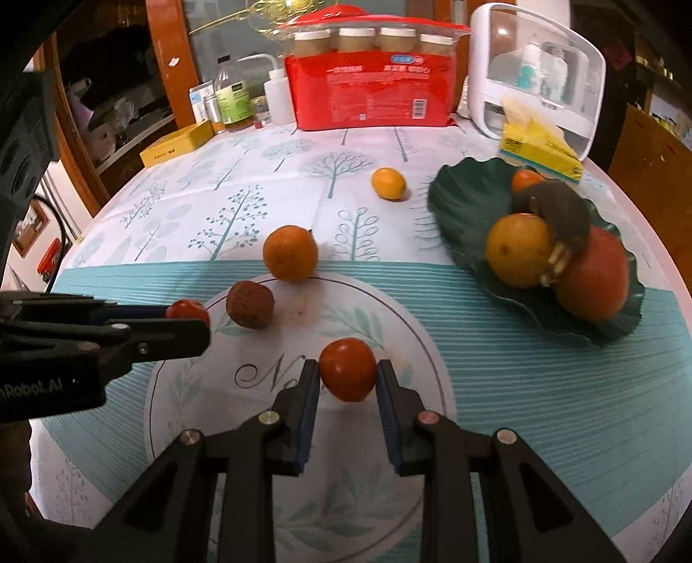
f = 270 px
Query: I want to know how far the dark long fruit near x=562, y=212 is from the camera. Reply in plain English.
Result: 11 cm or so.
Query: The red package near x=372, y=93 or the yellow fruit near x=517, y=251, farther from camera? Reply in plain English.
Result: Probably the red package.
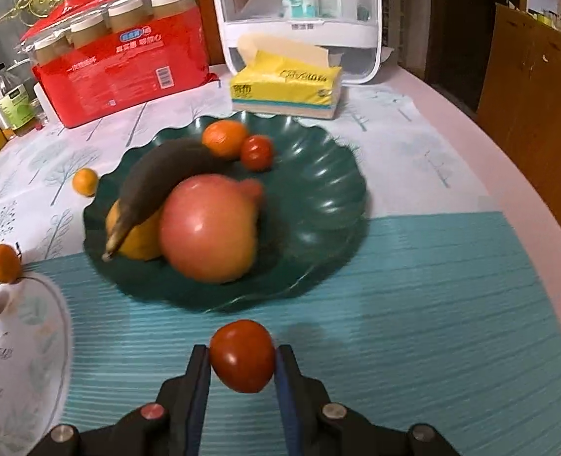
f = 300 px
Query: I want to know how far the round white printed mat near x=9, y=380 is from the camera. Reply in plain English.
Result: 14 cm or so.
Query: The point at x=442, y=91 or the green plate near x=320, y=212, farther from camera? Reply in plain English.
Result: Probably the point at x=442, y=91.
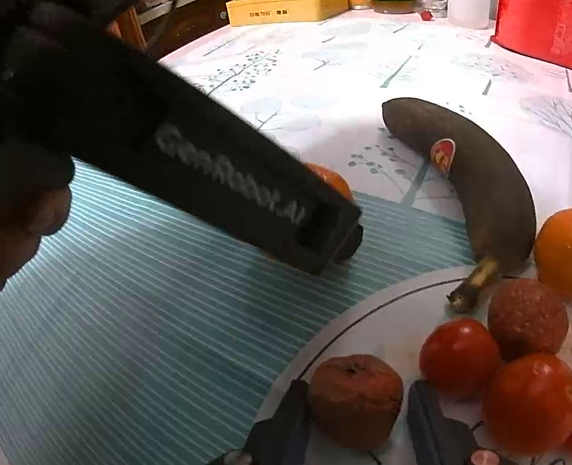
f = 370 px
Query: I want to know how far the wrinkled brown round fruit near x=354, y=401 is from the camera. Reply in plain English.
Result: 9 cm or so.
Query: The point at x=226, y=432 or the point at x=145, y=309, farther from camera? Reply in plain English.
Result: Probably the point at x=145, y=309.
